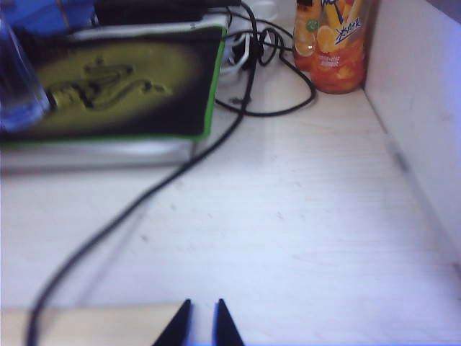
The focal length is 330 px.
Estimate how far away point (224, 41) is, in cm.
39.9
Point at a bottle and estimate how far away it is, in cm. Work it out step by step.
Position in the image: (338, 64)
Endpoints: (316, 44), (363, 47)
Apparent span = √((363 − 316)² + (47 − 44)²) = 47 px
Physical span ≈ 5.3 cm
Distance from the camera = focal length × physical span ÷ apparent span = 330 × 5.3 ÷ 47 = 37.2 cm
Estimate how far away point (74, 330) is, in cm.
21.3
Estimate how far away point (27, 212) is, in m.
0.306
